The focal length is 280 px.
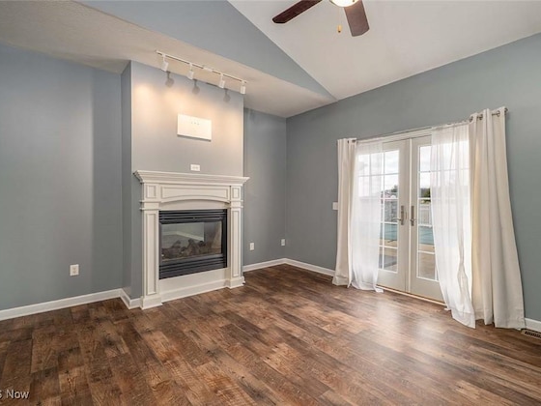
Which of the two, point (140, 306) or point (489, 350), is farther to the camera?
point (140, 306)

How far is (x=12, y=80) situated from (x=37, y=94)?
215 mm

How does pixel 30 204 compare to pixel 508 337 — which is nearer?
pixel 508 337

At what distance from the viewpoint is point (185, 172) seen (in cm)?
361

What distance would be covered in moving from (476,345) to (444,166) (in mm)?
1802

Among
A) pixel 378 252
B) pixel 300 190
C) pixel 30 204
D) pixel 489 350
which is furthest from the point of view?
pixel 300 190

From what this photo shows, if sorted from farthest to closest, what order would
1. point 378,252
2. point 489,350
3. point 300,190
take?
point 300,190, point 378,252, point 489,350

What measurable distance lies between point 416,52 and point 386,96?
684mm

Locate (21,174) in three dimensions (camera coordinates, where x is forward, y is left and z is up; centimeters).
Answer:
(306, 260, 30)

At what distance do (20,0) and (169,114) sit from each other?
1479 millimetres

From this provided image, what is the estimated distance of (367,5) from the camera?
2725 mm

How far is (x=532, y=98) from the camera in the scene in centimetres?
251

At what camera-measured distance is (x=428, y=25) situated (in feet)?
9.02

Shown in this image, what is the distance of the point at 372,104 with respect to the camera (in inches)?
153

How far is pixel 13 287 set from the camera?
3.03 metres

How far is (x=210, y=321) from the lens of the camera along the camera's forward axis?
2882mm

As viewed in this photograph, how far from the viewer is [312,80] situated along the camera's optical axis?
13.0 feet

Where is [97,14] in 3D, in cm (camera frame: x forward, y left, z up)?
(244, 147, 160)

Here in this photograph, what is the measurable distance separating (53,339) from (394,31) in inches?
176

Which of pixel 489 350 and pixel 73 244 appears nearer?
pixel 489 350

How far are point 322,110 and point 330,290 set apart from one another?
287 centimetres

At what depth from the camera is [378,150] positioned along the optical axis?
3.73 m

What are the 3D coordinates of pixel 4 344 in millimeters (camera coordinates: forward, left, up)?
(2463, 2233, -1192)
